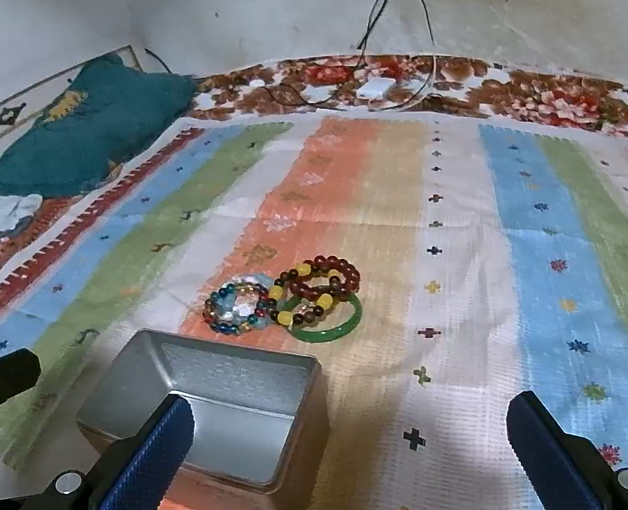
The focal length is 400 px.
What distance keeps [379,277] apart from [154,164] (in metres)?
0.59

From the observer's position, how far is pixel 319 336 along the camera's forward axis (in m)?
0.33

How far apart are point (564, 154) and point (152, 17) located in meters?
1.35

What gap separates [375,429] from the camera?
0.25m

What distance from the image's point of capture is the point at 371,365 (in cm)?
30.4

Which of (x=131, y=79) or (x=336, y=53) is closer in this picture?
(x=131, y=79)

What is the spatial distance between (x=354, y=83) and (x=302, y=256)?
73.7cm

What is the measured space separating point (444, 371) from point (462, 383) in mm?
17

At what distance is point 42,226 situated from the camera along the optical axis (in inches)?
24.31

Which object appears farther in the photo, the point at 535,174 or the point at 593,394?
the point at 535,174

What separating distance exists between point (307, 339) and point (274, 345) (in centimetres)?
3.0

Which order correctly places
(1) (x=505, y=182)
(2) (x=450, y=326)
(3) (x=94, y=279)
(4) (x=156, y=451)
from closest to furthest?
1. (4) (x=156, y=451)
2. (2) (x=450, y=326)
3. (3) (x=94, y=279)
4. (1) (x=505, y=182)

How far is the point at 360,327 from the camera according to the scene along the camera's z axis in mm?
341

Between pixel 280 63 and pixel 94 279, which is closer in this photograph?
pixel 94 279

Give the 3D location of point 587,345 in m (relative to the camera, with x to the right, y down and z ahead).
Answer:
(0.239, 0.076, 0.280)

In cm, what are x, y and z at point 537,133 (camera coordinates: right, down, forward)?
(45.6, -26.6, 70.3)

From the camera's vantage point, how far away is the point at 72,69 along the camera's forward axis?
96.4 cm

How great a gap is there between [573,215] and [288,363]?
434 millimetres

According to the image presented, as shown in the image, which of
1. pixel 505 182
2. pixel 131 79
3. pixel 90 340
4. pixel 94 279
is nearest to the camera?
pixel 90 340

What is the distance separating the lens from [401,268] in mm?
400

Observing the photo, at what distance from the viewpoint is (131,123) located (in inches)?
33.32

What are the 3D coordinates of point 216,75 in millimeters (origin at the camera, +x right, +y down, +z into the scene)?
(-330, -590, 1177)

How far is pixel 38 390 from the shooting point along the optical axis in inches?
12.07
